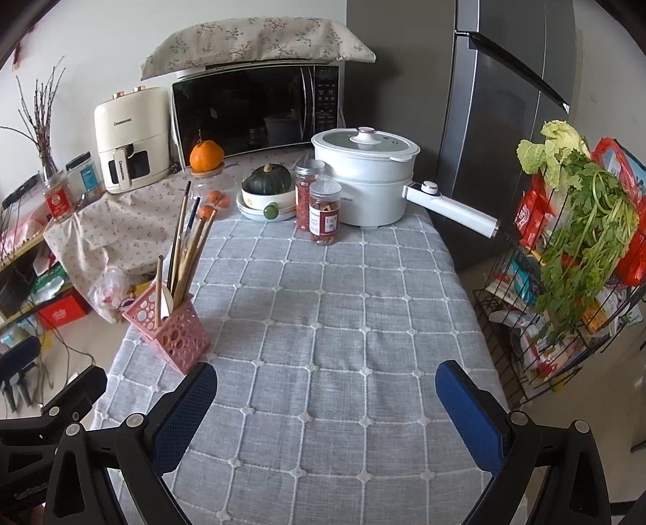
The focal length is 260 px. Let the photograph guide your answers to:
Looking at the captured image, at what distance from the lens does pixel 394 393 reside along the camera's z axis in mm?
289

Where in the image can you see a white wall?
(197, 13)

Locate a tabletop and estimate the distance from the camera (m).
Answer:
(325, 329), 0.371 m

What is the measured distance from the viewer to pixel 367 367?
0.321m

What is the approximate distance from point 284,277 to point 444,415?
0.331 m

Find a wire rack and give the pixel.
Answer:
(559,321)

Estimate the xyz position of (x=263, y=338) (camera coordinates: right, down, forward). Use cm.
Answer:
(-8.5, 10.7, 35.6)

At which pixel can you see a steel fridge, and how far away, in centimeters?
[496,115], 50.9 centimeters

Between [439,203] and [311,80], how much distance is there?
1.507ft

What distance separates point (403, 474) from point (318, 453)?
99mm

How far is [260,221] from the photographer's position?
23.05 inches

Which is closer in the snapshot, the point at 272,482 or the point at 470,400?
the point at 470,400

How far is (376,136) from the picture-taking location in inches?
22.00

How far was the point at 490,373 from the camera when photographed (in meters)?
0.295

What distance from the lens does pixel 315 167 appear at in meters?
0.475

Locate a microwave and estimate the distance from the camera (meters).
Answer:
[257,111], 0.592 meters

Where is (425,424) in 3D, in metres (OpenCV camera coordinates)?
(0.122, 0.189, 0.250)

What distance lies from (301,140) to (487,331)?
27.30 inches

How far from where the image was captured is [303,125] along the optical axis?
669mm

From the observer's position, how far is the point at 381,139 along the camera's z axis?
1.764 feet

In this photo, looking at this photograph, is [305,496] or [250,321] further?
[250,321]
